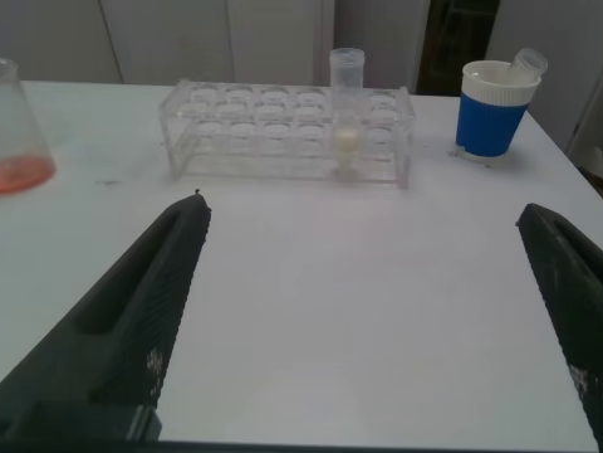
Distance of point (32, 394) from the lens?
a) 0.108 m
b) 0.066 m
b) 0.066 m

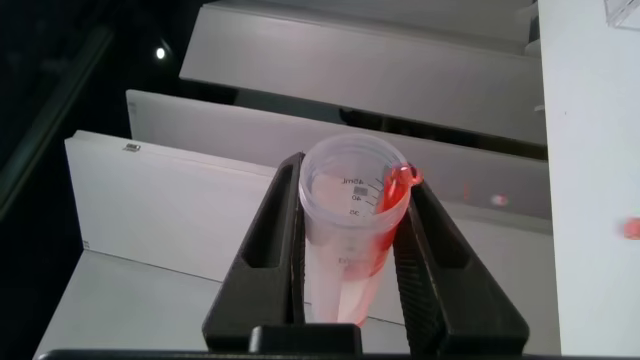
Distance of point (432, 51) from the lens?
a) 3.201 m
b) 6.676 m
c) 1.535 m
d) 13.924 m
c) 1.535 m

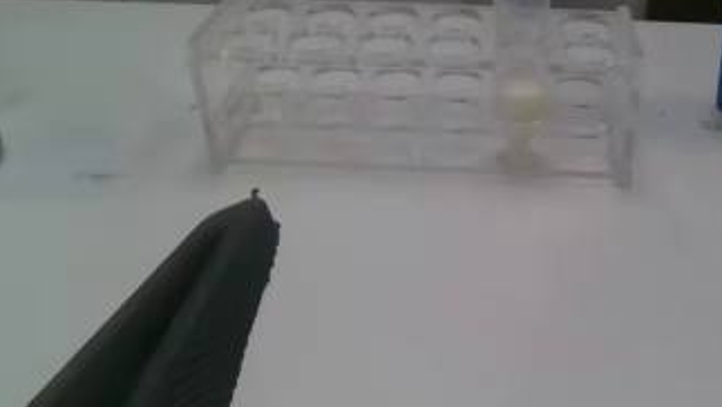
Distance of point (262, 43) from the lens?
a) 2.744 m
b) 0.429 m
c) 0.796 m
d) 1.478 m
b) 0.429 m

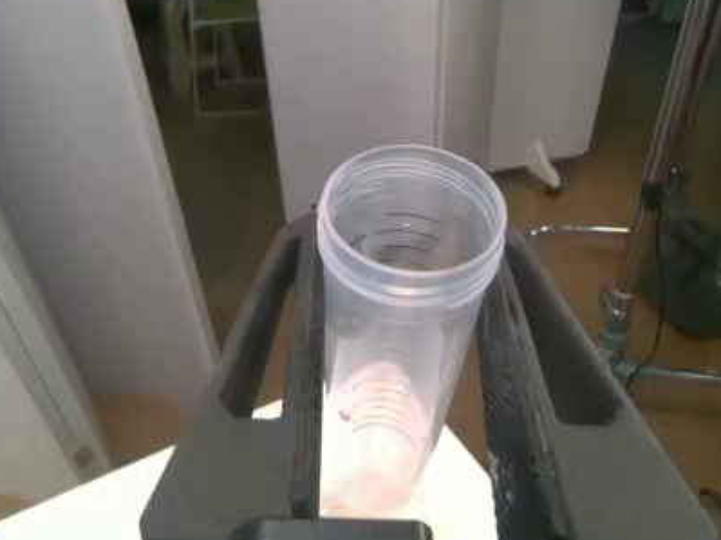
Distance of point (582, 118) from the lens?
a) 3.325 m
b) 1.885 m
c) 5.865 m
b) 1.885 m

